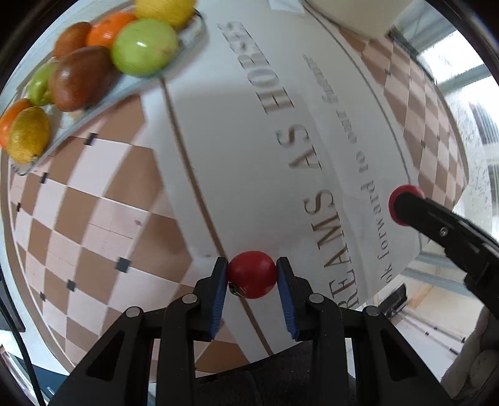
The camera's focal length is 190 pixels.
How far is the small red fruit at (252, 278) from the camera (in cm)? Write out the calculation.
Physical size ≈ 2.9 cm
Opposite edges: (252, 250), (252, 299)
Apparent size = 299 - 250 = 49 px
Distance = focal length · physical size / apparent size = 190 · 2.9 / 49 = 11.2 cm
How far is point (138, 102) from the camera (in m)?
0.125
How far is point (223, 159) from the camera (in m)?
0.137
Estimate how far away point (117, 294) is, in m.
0.124
